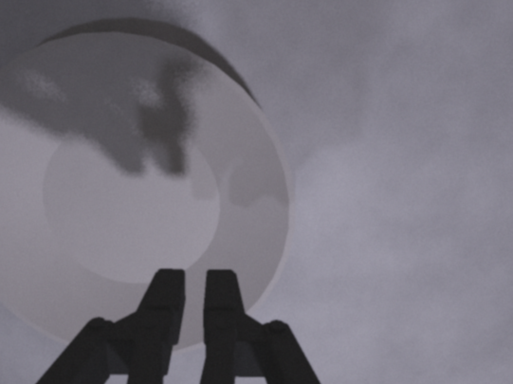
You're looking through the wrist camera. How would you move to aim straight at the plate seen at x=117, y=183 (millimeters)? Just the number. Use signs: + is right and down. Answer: -45, -22
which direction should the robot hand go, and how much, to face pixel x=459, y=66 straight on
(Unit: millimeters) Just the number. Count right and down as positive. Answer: 121, -80
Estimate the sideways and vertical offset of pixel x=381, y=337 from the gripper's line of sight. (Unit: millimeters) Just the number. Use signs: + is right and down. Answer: 105, 73
